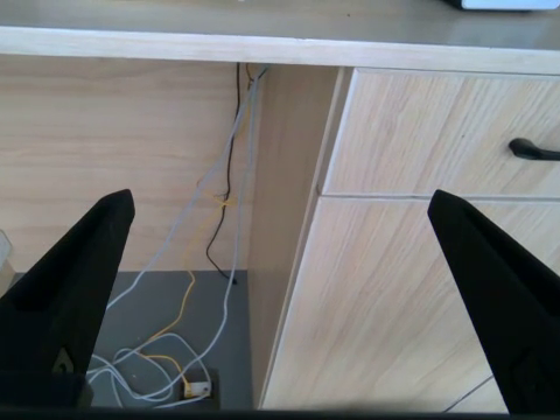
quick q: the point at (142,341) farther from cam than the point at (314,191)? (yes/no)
Yes
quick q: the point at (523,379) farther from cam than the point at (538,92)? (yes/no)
No
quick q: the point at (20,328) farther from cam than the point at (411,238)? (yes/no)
No
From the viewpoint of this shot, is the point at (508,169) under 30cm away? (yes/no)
No
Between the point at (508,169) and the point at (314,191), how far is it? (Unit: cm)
20.1cm
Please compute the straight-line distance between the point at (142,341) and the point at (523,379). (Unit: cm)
113.5cm
